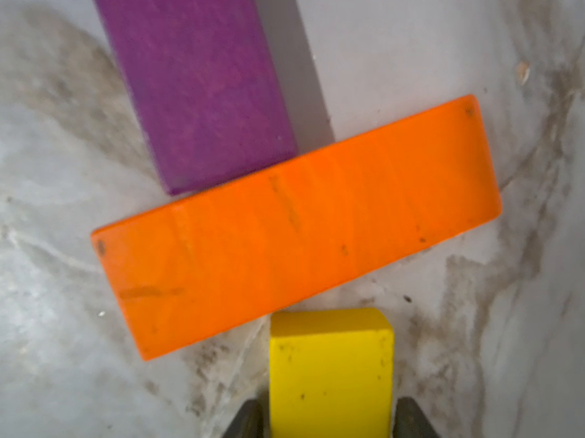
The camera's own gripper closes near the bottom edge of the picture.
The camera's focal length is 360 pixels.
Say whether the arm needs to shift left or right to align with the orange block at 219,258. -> left
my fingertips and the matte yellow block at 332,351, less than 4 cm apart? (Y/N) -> Y.
